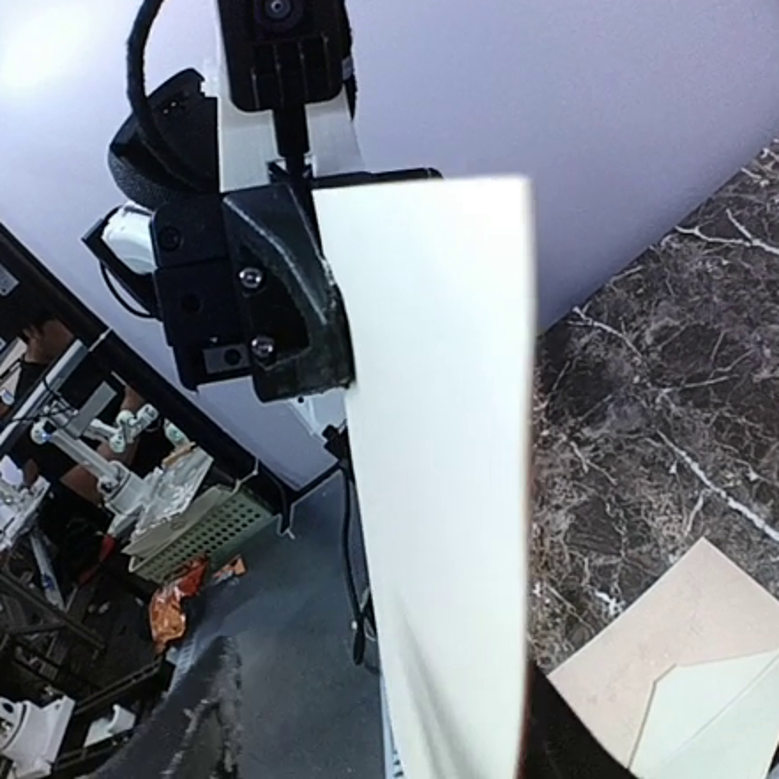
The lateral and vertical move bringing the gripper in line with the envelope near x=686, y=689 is 19 cm right and 22 cm down.
